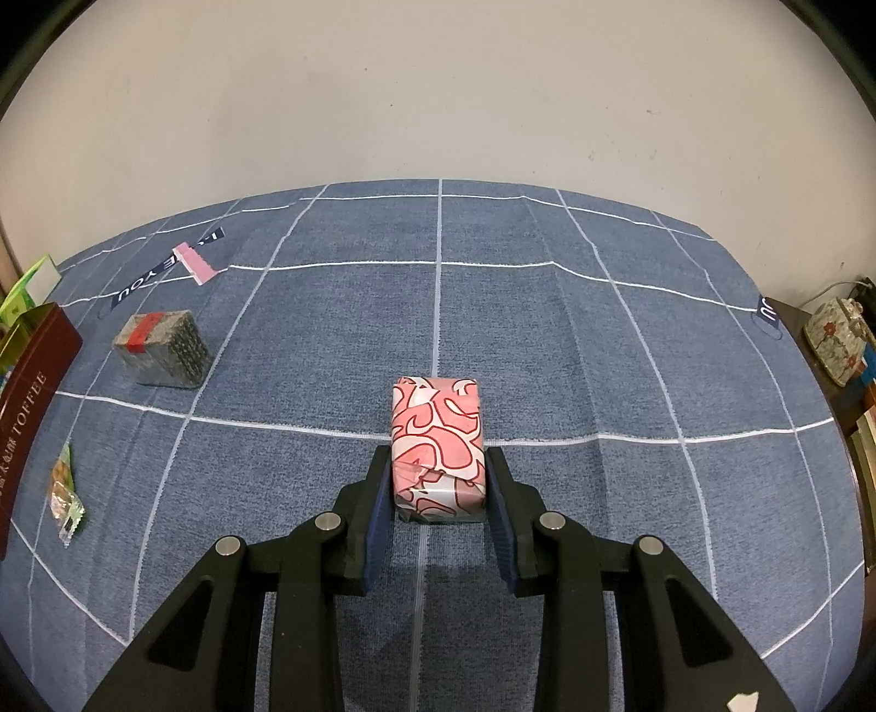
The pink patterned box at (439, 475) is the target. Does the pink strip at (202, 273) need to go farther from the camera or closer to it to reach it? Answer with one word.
Closer
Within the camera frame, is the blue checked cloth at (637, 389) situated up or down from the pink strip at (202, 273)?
Down
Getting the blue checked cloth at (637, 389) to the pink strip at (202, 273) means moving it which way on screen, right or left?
Left
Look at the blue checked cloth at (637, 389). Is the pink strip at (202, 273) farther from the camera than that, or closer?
Farther
